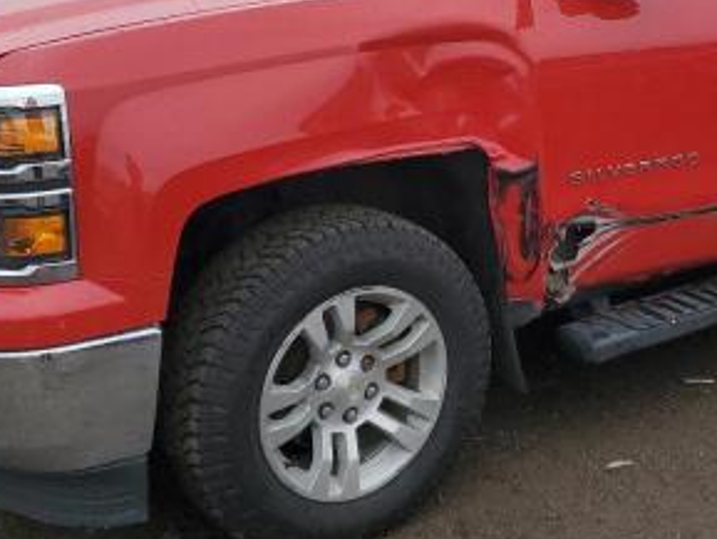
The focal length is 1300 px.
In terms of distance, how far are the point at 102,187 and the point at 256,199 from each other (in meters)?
0.48

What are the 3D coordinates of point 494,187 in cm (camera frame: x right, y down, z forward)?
(35, -21, 336)

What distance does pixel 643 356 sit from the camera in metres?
4.52

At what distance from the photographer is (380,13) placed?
10.3ft

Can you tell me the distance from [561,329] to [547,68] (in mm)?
794

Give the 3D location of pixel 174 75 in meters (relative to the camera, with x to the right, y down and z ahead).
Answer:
(-0.40, -0.42, 2.87)

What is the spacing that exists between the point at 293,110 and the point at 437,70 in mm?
421

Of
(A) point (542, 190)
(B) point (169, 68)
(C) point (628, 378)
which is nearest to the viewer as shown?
(B) point (169, 68)

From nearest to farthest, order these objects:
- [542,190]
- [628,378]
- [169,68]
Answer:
[169,68]
[542,190]
[628,378]

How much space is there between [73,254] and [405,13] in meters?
0.98

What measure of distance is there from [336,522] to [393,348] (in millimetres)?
447

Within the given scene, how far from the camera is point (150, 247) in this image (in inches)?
114

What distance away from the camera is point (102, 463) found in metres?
3.00

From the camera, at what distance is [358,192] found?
3395mm

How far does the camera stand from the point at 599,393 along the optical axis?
4.23 m

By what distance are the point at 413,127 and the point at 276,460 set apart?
0.86 m

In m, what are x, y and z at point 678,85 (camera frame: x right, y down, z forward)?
(0.91, -0.52, 3.59)

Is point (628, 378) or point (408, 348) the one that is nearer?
point (408, 348)

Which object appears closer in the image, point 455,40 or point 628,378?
point 455,40

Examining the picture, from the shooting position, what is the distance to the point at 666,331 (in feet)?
12.2

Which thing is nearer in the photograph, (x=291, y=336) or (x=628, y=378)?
(x=291, y=336)

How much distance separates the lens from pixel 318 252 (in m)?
3.10

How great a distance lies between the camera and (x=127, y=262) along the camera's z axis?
114 inches
